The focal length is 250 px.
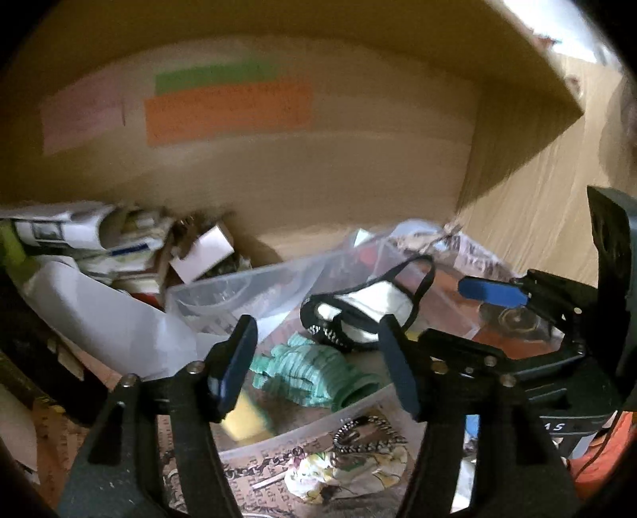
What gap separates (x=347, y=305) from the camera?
0.838ft

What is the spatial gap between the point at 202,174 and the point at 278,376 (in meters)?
0.245

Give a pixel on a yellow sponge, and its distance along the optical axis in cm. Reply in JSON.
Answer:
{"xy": [247, 418], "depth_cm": 13.1}

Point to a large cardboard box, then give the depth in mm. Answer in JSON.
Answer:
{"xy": [318, 159], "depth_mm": 310}

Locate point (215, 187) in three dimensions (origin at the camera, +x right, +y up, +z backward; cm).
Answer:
(-13.1, 8.9, -28.4)

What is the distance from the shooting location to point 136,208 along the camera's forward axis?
0.795 feet

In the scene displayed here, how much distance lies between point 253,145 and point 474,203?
0.405 metres

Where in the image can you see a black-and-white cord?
[366,436]

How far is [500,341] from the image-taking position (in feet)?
0.843

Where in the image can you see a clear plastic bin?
(287, 436)

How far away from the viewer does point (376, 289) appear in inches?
11.31

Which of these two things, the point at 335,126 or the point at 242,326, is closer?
the point at 242,326

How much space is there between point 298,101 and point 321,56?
6.8 cm

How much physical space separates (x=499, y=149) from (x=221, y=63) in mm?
442

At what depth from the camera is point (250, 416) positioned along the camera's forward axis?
0.434ft

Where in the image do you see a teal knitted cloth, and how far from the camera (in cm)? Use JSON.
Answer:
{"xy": [314, 375], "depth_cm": 19.6}

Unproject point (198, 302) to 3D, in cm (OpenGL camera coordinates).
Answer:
(-13.2, -4.8, -24.3)

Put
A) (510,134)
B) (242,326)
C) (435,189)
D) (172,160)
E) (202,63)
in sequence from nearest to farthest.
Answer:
(242,326) < (202,63) < (172,160) < (510,134) < (435,189)

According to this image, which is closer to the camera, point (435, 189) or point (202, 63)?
point (202, 63)

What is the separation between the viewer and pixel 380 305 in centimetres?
27.8

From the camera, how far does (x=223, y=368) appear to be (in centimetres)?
7.7

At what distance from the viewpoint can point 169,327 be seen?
0.224 meters

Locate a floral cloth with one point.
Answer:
[346,474]
